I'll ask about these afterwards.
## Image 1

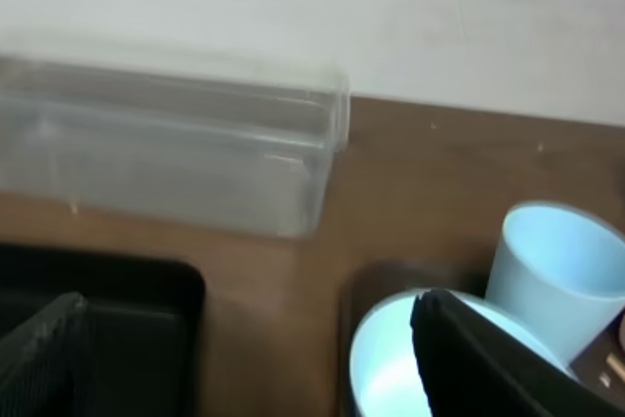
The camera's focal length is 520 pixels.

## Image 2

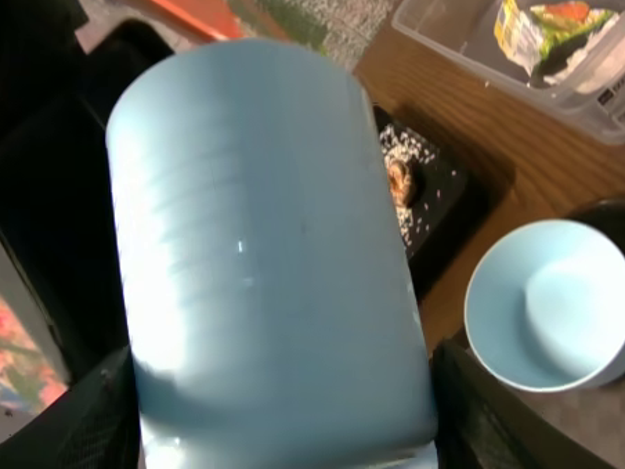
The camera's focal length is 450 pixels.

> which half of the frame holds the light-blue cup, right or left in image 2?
right
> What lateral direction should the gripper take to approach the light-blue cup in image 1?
right
